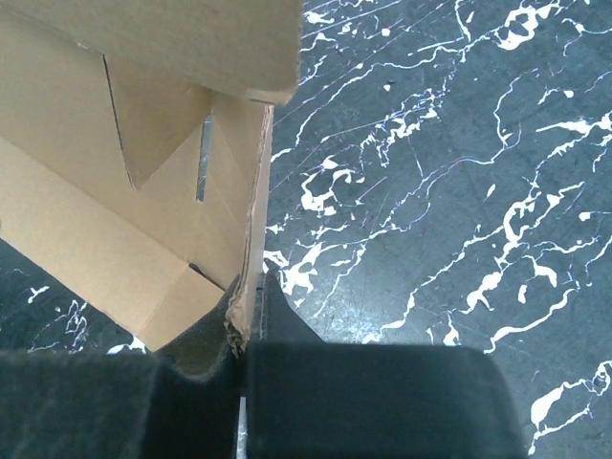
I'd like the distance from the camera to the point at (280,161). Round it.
29 cm.

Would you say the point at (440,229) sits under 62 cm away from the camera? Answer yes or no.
yes

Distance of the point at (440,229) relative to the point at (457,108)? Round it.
approx 9 cm

